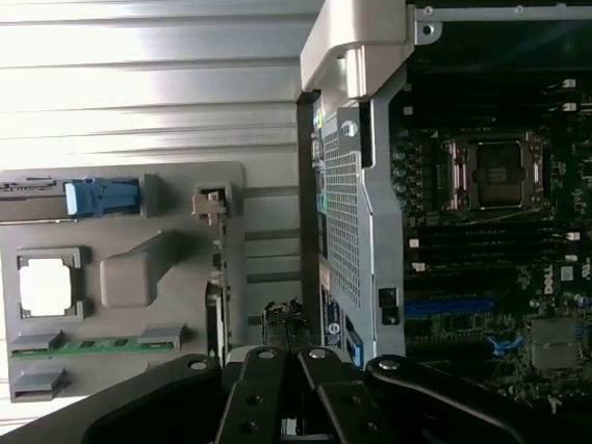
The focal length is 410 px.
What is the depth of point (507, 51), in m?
0.30
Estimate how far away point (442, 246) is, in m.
0.36
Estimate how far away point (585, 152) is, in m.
0.37
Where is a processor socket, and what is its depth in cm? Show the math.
Location: (496, 168)
Edge pixels: (493, 135), (495, 209)
Span in the image = sqrt((495 - 493)^2 + (209 - 135)^2) = 74 px
Physical span ≈ 6.7 cm
Depth = focal length * physical span / span in the image = 410 * 6.7 / 74 = 37.1 cm
